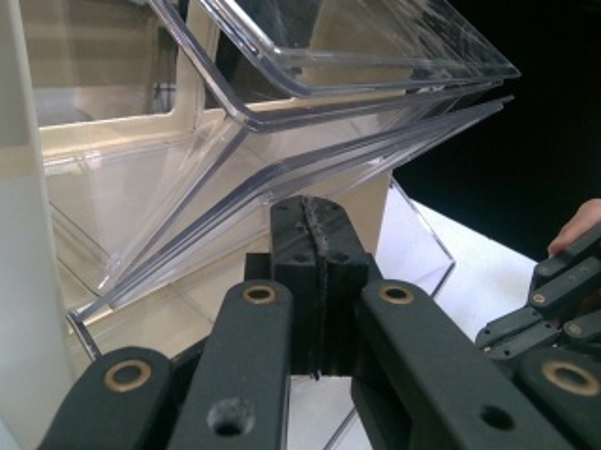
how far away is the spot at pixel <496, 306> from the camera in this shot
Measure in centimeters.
42.4 centimeters
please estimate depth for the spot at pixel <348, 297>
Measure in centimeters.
8.7 centimeters
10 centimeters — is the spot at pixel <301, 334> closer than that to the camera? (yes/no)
yes
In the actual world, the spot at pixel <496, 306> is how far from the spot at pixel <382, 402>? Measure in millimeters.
395 millimeters
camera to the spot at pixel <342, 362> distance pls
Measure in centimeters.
8.9 centimeters
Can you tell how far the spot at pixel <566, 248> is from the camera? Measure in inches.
9.5 inches
